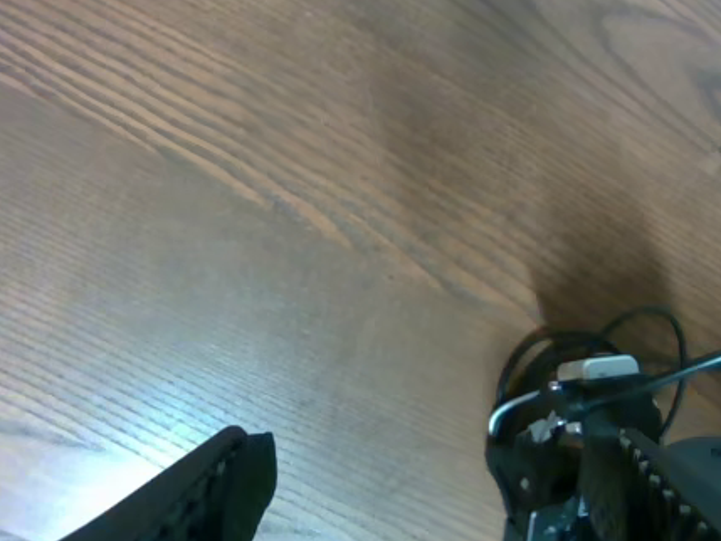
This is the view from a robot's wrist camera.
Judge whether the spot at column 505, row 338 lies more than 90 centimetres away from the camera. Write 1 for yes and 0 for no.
0
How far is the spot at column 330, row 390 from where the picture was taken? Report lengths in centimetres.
37.4 centimetres
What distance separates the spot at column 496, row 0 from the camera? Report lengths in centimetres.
39.8 centimetres
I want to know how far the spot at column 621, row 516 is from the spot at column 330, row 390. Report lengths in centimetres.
30.0 centimetres
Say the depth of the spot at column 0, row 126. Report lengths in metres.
0.366 metres
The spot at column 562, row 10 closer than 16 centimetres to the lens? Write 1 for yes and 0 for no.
0
